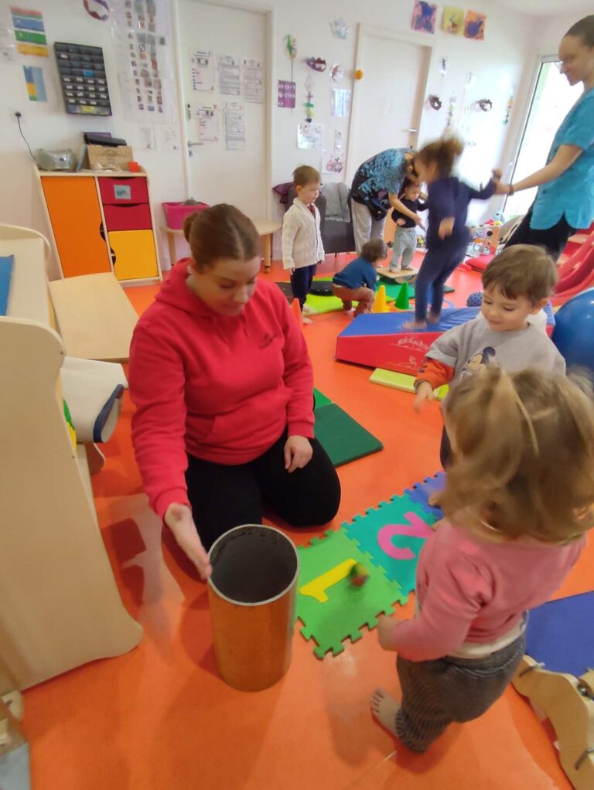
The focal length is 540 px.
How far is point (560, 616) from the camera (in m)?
1.220
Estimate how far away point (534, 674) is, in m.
1.091
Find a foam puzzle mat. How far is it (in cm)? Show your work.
Location: (382, 564)
Edge pixels: (305, 637), (442, 474)
Size in the image = sqrt((442 - 305)**2 + (637 - 474)**2) = 213 px
Physical size ~ 54.6 cm
Depth = focal length * physical size / size in the image = 540 * 54.6 / 213 = 138.4 cm
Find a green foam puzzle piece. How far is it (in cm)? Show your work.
Location: (341, 594)
Edge pixels: (339, 529), (341, 651)
Size in the image = sqrt((341 - 339)**2 + (651 - 529)**2) = 122 px
Physical size ~ 29.3 cm
Depth = focal length * physical size / size in the image = 540 * 29.3 / 122 = 129.7 cm
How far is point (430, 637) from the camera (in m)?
0.784
